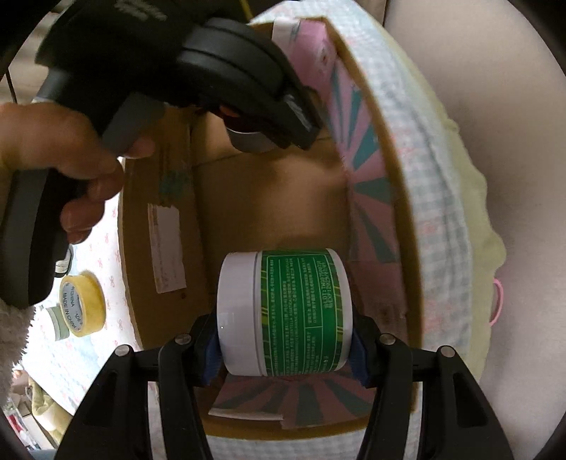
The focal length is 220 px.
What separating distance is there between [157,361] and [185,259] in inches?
4.27

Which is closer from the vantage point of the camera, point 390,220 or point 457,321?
point 390,220

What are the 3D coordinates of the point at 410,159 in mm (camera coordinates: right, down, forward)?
(134, -86, 186)

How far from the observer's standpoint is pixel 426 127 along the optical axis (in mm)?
179

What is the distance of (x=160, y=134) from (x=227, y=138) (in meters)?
0.07

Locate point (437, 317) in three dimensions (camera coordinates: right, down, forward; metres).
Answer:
(0.161, 0.078, 0.173)

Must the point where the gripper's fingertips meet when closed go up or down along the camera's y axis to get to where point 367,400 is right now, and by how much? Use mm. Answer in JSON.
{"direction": "down", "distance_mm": 67}

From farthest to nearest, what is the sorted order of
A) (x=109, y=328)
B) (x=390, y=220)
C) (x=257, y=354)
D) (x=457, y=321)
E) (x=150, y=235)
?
(x=109, y=328) > (x=457, y=321) > (x=150, y=235) > (x=390, y=220) > (x=257, y=354)

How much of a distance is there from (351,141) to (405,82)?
0.17 metres

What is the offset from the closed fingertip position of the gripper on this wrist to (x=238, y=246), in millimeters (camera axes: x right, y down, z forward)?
(-42, -33, 69)

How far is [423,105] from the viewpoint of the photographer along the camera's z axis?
17.9 cm

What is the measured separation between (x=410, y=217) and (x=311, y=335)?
7.2 centimetres

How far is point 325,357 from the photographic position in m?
0.09

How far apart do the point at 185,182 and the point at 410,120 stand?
0.818ft

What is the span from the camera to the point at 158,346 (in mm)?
117

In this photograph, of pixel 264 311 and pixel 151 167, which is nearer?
pixel 264 311

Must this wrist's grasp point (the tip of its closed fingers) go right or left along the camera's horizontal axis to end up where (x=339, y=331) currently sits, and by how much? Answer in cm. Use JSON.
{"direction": "right", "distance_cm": 2.3}

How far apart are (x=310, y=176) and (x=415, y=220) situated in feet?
0.37

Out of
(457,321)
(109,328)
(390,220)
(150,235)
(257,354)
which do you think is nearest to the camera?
(257,354)

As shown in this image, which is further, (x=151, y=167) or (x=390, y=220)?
(x=151, y=167)

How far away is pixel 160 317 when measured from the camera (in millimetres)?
126

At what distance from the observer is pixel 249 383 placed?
0.16 m

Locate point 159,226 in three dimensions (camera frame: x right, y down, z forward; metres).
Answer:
(-0.091, -0.012, 0.141)

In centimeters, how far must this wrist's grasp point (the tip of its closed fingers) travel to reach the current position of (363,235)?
7.3

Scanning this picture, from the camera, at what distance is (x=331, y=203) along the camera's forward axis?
0.631 feet

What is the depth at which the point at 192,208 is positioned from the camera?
189mm

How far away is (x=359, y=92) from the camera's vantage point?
4.19 inches
